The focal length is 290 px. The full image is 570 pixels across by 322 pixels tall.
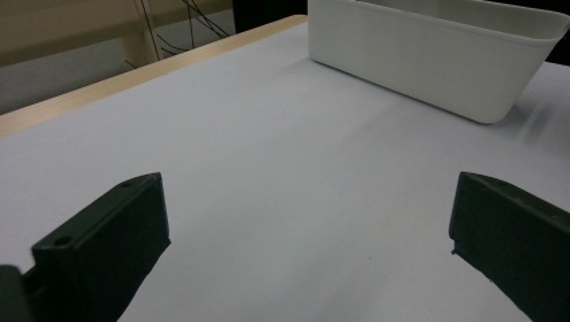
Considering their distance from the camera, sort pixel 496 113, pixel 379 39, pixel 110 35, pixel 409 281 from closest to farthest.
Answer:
pixel 409 281, pixel 496 113, pixel 379 39, pixel 110 35

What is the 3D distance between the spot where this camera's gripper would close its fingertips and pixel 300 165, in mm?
162

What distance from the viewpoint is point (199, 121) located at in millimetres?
328

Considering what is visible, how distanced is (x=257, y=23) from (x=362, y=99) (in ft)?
4.34

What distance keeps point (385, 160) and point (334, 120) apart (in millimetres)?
79

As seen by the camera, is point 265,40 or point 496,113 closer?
point 496,113

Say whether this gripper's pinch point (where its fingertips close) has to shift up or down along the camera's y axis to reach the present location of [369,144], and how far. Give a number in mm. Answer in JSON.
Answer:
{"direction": "up", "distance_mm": 25}

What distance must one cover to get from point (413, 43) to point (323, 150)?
6.27 inches

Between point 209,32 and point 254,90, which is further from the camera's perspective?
point 209,32

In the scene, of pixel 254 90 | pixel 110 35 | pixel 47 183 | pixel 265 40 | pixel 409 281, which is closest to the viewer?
pixel 409 281

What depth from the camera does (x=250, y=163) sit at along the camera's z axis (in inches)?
10.95

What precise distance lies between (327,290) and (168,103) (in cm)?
28.2

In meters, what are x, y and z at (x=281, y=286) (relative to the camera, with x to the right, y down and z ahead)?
(-0.002, 0.082, 0.191)

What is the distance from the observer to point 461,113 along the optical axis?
324 millimetres

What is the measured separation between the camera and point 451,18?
0.39 meters

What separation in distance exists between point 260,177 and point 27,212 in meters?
0.19

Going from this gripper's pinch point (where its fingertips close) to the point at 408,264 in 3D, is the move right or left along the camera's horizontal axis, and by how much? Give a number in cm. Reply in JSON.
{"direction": "right", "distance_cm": 7.6}

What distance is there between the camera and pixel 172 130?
1.034ft

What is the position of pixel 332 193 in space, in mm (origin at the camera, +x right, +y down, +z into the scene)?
(41, 28, 251)

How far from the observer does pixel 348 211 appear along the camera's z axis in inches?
9.34

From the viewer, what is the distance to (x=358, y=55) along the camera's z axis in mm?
374

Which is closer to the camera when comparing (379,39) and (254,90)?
(379,39)

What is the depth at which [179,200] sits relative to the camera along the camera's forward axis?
243mm

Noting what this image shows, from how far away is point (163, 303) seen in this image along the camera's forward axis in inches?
7.14

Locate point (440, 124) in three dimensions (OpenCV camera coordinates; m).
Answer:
(0.175, -0.042, 0.328)

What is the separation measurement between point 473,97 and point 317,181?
0.20 metres

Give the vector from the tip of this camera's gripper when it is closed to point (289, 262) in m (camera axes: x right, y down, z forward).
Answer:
(-0.006, 0.063, 0.090)
